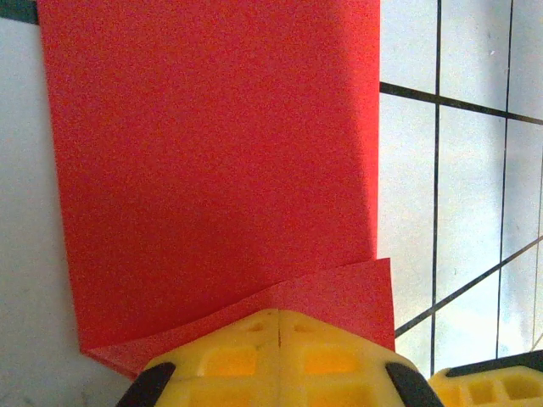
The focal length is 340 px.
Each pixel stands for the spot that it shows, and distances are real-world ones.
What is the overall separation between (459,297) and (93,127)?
0.20 metres

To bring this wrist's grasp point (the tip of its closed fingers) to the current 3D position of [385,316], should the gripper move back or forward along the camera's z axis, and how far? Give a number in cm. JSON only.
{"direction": "forward", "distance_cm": 3.8}

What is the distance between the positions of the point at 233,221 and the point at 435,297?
0.13 m

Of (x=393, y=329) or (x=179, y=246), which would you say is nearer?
(x=179, y=246)

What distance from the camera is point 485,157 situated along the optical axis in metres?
0.20

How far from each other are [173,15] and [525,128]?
0.888 ft

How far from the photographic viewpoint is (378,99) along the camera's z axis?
0.400 feet

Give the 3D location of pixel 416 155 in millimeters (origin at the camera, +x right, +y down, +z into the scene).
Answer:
(62, -21, 143)

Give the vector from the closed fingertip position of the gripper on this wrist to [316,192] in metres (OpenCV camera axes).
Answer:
(0.013, -0.038, 0.009)

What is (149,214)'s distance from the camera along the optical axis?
0.07 m

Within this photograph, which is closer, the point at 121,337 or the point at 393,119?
the point at 121,337

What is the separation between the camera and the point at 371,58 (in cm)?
11.7

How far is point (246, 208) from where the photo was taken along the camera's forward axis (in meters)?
0.09

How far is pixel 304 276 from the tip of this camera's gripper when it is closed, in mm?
17

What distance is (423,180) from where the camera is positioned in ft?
0.49

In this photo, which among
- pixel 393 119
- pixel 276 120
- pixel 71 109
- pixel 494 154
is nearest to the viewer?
pixel 71 109

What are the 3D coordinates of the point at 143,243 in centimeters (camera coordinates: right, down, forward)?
(-2.6, 0.8, 6.9)

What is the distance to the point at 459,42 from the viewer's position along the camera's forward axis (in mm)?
163

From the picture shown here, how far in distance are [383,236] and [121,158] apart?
0.329ft

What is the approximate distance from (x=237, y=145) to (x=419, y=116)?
9.6cm

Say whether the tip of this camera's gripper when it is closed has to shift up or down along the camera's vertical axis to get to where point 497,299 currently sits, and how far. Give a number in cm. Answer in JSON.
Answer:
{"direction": "down", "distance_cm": 3.0}

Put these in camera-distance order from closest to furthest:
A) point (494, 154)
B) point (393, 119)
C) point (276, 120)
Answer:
point (276, 120) → point (393, 119) → point (494, 154)

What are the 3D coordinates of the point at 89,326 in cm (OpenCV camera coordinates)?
(-3.4, 2.3, 6.4)

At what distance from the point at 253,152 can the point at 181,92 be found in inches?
0.90

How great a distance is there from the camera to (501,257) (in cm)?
22.8

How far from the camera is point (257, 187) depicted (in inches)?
3.45

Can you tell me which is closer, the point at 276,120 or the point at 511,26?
the point at 276,120
